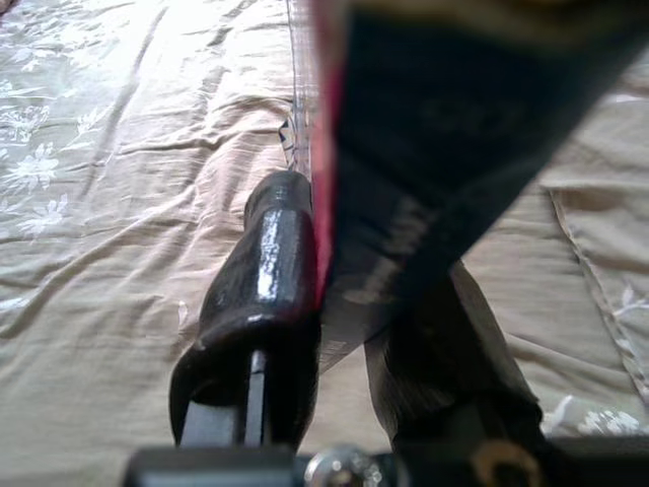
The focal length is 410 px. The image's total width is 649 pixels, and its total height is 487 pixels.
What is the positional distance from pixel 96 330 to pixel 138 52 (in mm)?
507

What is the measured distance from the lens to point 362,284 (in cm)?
7.3

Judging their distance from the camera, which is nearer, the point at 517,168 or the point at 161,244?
the point at 517,168

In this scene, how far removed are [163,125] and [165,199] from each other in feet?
0.465

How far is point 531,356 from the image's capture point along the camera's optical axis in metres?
0.331

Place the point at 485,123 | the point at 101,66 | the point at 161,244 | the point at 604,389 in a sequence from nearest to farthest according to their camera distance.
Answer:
the point at 485,123 < the point at 604,389 < the point at 161,244 < the point at 101,66

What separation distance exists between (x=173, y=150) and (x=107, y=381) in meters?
0.302

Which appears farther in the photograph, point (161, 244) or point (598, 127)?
point (161, 244)

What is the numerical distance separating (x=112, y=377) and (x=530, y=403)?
395mm

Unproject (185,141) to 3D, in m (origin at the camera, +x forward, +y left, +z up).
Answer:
(0.547, 0.186, 0.133)

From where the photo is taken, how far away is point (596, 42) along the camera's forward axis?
40mm

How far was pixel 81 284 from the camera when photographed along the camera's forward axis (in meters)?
0.436

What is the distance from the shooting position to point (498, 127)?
4.5 centimetres

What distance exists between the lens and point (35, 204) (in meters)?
0.513

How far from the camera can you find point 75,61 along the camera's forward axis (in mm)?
696

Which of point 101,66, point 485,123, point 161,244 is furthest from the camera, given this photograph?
point 101,66

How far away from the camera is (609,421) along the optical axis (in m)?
0.292

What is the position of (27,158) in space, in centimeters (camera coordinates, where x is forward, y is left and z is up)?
(56.6, 41.3, 11.3)

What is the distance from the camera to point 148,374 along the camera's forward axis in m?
0.371

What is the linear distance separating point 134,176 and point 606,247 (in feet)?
1.714

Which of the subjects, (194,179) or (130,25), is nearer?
(194,179)

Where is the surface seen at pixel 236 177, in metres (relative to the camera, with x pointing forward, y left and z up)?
(0.499, 0.105, 0.077)

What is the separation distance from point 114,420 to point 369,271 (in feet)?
1.225
